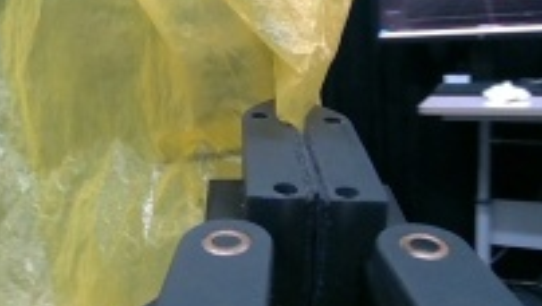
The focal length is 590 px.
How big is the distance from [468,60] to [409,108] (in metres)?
0.258

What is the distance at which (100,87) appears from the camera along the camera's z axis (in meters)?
0.165

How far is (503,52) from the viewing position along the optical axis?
1794mm

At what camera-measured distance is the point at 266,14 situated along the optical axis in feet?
0.397

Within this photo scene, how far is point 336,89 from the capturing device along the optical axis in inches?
84.58

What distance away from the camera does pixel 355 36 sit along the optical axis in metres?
2.060

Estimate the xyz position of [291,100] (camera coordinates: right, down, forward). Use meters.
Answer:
(0.004, -0.011, 0.120)

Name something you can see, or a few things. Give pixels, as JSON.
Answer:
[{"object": "bag", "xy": [116, 30]}]

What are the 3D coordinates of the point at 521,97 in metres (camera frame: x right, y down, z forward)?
(0.613, -0.138, 1.455)

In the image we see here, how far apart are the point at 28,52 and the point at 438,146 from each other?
192.5cm

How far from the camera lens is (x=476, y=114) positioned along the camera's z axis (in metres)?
1.414

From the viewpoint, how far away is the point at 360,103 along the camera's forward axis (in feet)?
6.952

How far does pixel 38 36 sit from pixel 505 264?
2.142 metres

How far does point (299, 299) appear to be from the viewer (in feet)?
0.277
